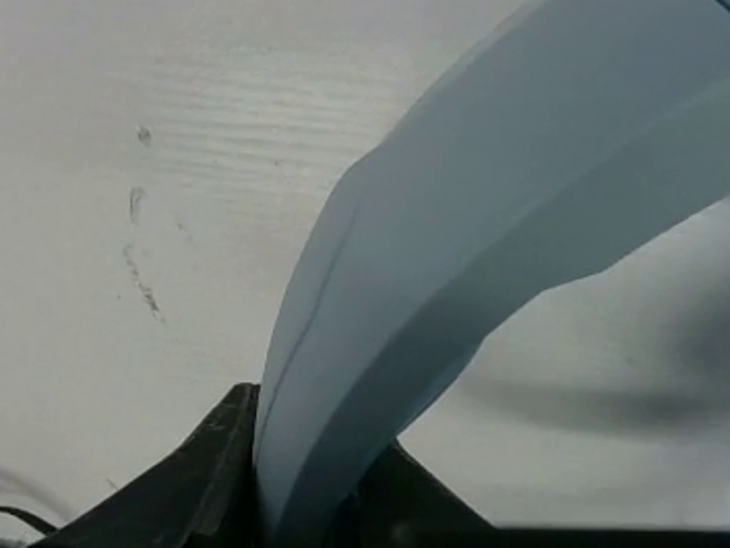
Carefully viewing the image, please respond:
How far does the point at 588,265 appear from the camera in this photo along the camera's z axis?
0.254 ft

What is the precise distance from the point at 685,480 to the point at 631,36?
21.2cm

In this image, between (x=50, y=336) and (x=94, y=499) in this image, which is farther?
(x=94, y=499)

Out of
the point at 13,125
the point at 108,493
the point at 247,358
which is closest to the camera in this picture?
the point at 13,125

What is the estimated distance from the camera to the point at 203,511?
0.085 metres

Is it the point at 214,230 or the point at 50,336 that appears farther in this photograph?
the point at 50,336

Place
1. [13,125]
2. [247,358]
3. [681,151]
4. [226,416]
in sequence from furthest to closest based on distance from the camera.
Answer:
[247,358], [13,125], [226,416], [681,151]

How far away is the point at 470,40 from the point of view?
212 mm

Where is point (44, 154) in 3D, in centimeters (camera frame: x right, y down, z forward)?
(-9.7, -3.6, 24.1)

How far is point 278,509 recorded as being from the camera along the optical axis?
3.87 inches

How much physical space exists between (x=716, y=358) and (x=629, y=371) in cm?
2.4

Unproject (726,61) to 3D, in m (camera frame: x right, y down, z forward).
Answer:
(0.031, -0.018, 0.070)

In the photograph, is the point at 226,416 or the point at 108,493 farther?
the point at 108,493

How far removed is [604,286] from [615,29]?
162mm

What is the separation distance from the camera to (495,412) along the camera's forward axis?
0.256 meters

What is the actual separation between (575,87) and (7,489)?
0.949 feet

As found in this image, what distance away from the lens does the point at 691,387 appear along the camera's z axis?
243 mm

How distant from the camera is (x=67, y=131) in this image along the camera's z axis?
9.34 inches

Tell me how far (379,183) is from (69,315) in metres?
0.195

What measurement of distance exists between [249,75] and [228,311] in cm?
7.4

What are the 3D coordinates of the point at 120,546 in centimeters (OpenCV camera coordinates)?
(-2.2, 2.5, 7.2)

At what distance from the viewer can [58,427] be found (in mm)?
284

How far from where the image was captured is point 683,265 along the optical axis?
0.228 m
